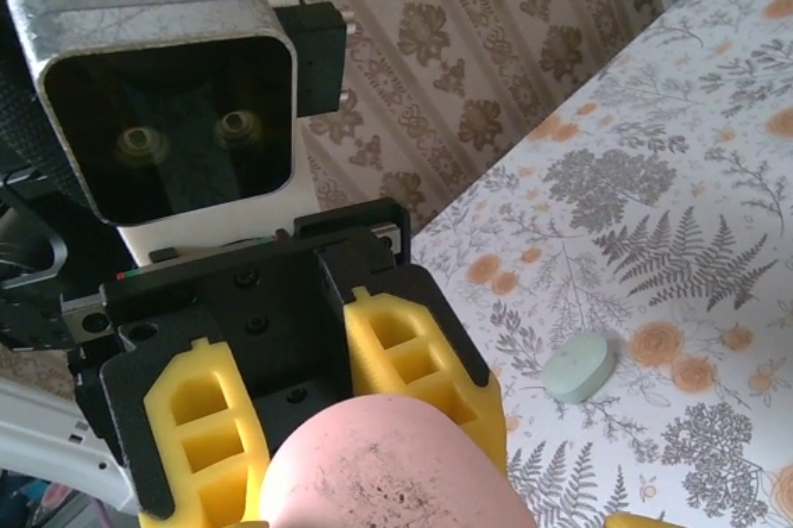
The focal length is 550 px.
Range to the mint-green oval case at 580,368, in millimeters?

413

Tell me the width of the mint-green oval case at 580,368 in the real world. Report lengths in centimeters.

4.3

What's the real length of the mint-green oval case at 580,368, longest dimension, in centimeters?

6.1

